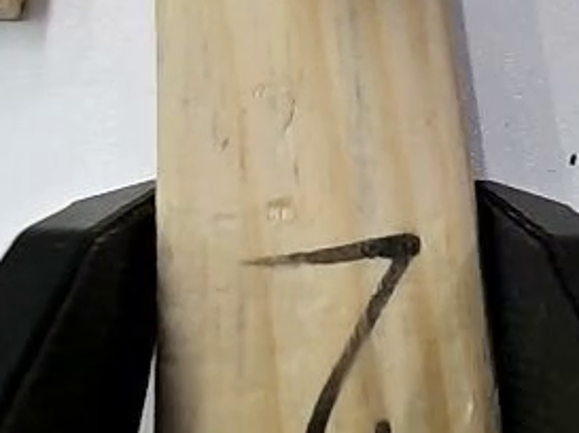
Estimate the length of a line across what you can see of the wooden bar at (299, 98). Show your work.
Physical size ≈ 4.0 cm
Opposite edges: (159, 100), (456, 97)
Apparent size = √((456 − 159)² + (100 − 97)²) = 297 px
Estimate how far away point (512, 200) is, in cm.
8.4
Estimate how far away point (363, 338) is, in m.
0.077
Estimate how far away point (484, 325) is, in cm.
8.0
